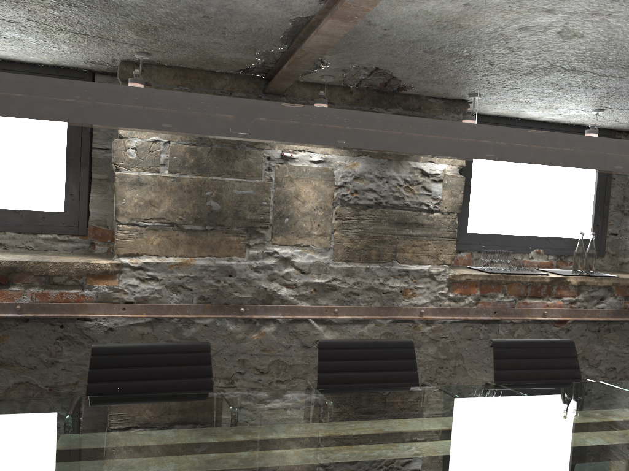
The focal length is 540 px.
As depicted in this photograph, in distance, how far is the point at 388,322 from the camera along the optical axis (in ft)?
11.0

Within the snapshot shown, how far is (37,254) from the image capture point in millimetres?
3079

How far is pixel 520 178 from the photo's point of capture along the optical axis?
3981 millimetres

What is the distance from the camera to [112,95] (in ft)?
4.80

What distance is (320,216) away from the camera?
10.6ft

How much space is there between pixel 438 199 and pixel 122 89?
2.32 meters

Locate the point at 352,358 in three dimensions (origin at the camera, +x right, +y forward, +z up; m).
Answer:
(0.17, 2.47, -0.56)

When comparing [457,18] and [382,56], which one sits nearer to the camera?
[457,18]

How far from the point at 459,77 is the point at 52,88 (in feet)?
6.72

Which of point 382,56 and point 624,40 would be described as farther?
point 382,56

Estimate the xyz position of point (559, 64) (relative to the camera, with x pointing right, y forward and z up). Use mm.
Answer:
(1104, 2457, 774)

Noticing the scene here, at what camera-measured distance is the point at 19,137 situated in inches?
123

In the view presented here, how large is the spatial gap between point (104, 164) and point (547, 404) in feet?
8.77

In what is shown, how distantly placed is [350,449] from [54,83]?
134 centimetres

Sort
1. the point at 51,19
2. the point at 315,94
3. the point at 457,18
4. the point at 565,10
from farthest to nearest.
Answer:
the point at 315,94, the point at 51,19, the point at 457,18, the point at 565,10

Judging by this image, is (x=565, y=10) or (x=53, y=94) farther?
(x=565, y=10)

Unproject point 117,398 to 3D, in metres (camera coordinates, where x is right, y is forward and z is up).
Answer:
(-0.71, 1.96, -0.59)

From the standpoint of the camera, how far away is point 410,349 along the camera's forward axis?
2.56 metres

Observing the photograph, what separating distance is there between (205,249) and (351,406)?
4.59ft

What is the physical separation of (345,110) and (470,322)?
229cm

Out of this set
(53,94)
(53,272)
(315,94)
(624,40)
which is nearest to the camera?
(53,94)

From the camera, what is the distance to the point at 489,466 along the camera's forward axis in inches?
63.4

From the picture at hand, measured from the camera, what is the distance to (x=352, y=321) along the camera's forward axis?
10.9 ft
